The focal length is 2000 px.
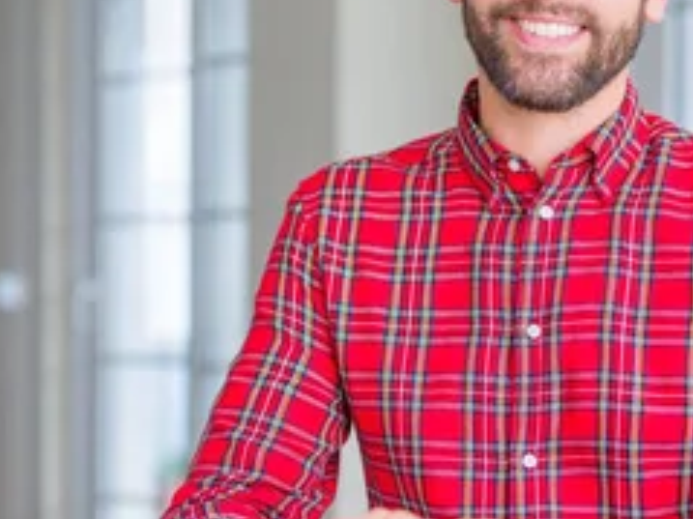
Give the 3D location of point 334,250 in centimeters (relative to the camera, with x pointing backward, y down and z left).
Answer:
(-194, -1, 1)

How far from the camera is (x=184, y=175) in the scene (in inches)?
224

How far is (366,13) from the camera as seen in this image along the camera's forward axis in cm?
444

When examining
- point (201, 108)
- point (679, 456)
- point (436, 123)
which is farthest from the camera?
point (201, 108)

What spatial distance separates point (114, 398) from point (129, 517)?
0.36m

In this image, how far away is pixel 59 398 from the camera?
20.0 ft

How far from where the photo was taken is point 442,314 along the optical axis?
1887 millimetres

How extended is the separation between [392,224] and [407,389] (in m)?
0.17

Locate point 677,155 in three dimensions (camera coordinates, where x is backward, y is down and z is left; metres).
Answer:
(-1.85, -0.10, -0.31)

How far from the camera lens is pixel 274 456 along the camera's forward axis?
6.09ft

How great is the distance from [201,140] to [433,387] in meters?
3.69

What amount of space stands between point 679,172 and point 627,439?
25 cm

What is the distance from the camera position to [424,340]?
6.18 feet

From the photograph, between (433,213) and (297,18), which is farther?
(297,18)

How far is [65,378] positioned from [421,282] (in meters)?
4.31

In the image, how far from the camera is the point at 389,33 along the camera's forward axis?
14.7ft

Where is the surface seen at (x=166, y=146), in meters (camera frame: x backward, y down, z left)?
(-5.76, -0.33, 0.52)

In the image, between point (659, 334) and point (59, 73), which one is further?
point (59, 73)

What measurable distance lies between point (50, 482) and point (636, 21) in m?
4.56

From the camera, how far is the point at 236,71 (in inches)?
211

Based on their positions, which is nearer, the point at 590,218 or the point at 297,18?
the point at 590,218

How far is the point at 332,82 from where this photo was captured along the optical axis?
442 centimetres

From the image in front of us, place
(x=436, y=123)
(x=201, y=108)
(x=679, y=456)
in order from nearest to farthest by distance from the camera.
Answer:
(x=679, y=456)
(x=436, y=123)
(x=201, y=108)
